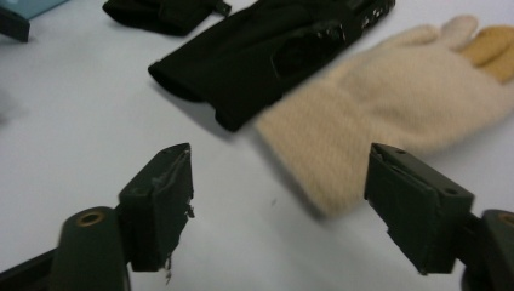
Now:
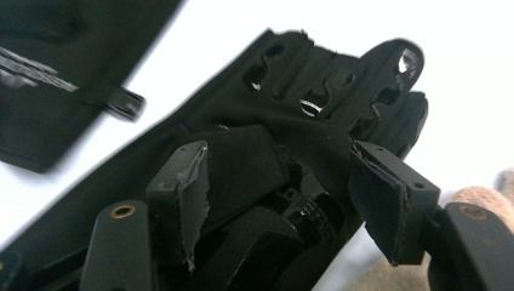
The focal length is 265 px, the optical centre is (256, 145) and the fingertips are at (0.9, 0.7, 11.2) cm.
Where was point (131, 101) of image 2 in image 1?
[225, 7]
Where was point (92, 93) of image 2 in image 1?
[207, 1]
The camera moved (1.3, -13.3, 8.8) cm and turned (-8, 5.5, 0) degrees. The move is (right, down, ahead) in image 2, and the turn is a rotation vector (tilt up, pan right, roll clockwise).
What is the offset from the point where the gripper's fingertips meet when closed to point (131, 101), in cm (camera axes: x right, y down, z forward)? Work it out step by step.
In image 1: (225, 7)
Lens distortion: small
Corrected for the turn = (225, 7) rotated by (8, -5.5, 0) degrees = (195, -47)
Disparity in y = -47 - 101 = -148 px
Pixels from centre = -47 - 145 = -192 px
Depth = (focal length * move down - pixels from centre * move ahead) / disparity = (265 * (-13.3) - (-192) * 8.8) / (-148) = (-3524.5 - (-1689.6)) / (-148) = -1834.9 / (-148) = 12.4 cm
Right of the camera = (x - centre x) * depth / focal length = (131 - 256) * 12.4 / 265 = -5.8 cm
Down from the camera = (y - centre y) * depth / focal length = (101 - 145) * 12.4 / 265 = -2.1 cm
Offset = (right, down, depth) - fingertips = (-5.8, -2.1, 12.4) - (0.9, 0.7, 11.2) = (-6.7, -2.8, 1.2) cm
Between the fingers? no
